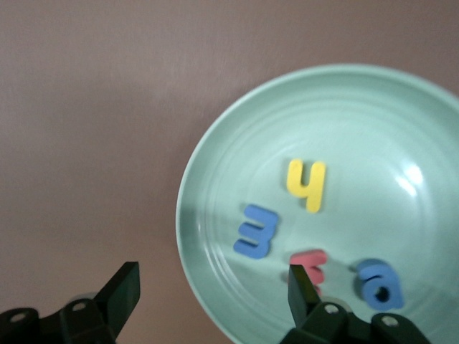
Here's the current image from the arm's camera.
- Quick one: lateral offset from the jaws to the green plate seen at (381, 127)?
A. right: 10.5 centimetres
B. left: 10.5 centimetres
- A.
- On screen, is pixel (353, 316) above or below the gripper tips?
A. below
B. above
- A.
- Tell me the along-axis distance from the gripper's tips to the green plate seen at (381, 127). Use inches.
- 0.7 inches
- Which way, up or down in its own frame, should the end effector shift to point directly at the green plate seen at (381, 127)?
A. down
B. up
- B.
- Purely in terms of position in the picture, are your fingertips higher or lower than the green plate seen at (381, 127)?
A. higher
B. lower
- B.
